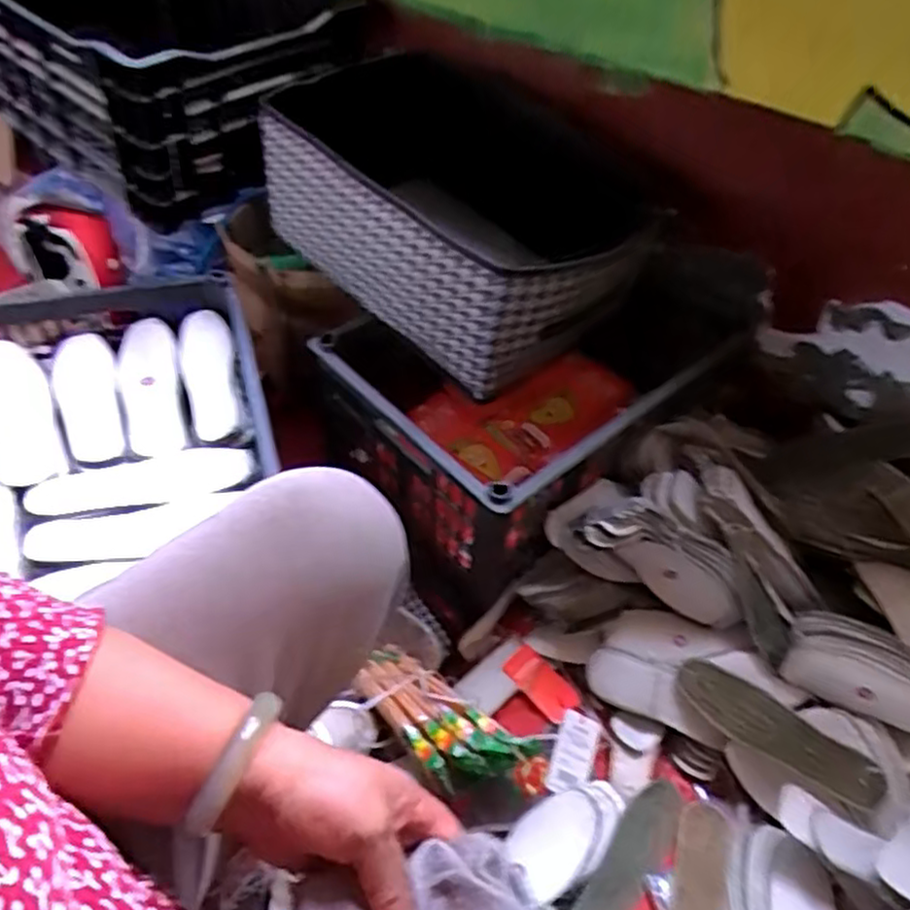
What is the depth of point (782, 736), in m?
0.741
